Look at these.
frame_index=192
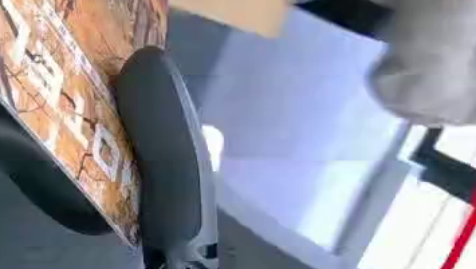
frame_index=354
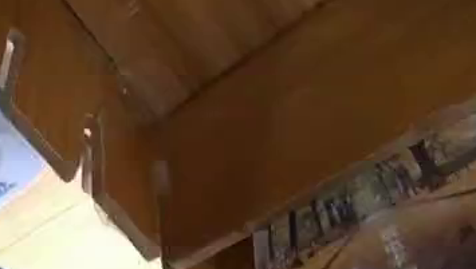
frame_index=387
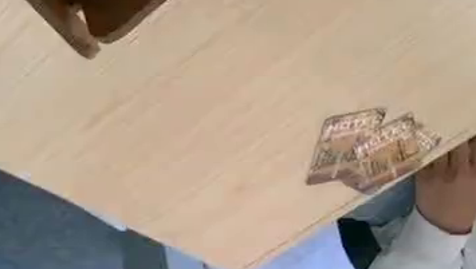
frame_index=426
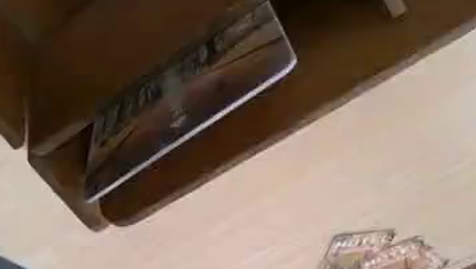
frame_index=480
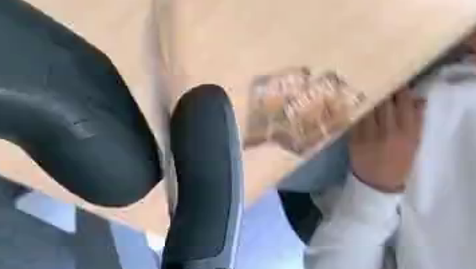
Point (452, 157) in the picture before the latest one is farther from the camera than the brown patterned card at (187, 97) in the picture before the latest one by 1ft.
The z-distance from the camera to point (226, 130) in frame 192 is 7ft.
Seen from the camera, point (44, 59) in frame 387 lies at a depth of 1ft.
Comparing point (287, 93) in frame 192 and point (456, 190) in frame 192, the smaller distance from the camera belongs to point (287, 93) in frame 192.
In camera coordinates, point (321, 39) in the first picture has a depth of 8ft.
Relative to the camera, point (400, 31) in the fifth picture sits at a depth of 2ft.
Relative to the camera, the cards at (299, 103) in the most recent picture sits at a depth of 2ft.
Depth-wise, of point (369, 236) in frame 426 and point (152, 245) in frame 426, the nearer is point (152, 245) in frame 426.
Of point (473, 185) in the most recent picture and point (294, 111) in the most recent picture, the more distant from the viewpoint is point (473, 185) in the most recent picture.
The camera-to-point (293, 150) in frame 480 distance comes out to 2ft.
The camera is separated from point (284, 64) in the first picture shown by 7ft.
